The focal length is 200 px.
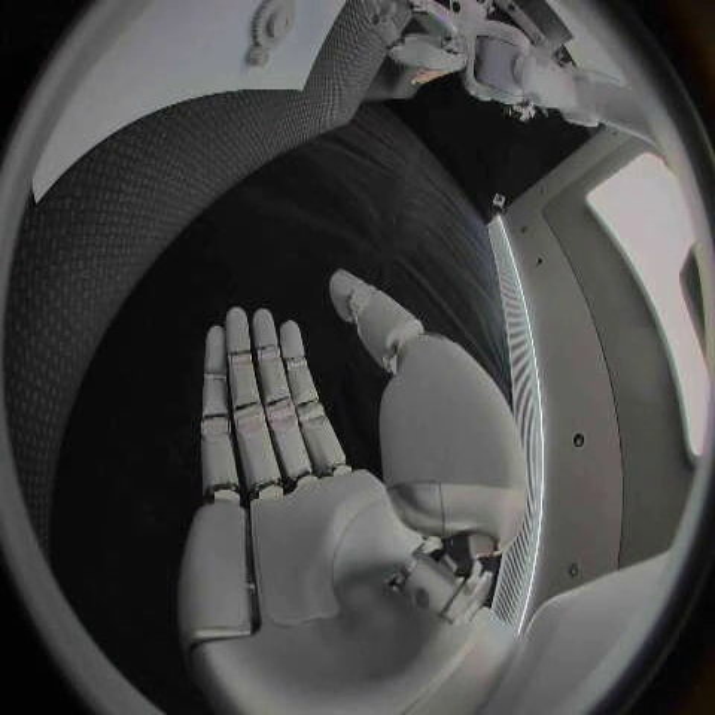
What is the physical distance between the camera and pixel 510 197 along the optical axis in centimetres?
205.0

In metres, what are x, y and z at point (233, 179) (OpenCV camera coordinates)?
(-0.195, -0.234, 0.245)

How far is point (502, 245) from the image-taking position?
2111mm

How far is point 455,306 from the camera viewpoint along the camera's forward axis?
123.7 cm

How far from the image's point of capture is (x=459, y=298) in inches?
51.16

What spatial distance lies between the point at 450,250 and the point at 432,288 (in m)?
0.520

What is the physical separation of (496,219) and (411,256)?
2.489 meters

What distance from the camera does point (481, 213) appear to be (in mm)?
2381

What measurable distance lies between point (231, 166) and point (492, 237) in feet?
10.188

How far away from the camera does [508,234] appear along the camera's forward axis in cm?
211.6

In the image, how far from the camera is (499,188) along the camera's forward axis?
79.93 inches

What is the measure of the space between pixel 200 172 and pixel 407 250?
1.083m

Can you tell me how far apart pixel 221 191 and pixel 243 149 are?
64 mm

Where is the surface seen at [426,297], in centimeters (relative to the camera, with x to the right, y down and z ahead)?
(42.3, -27.7, 107.7)

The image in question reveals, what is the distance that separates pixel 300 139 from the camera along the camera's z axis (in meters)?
0.354

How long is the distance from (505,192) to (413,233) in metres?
2.421

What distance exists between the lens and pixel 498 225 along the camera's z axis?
2.239m

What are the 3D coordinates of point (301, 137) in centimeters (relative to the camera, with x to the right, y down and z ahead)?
(-11.9, -41.4, 35.4)
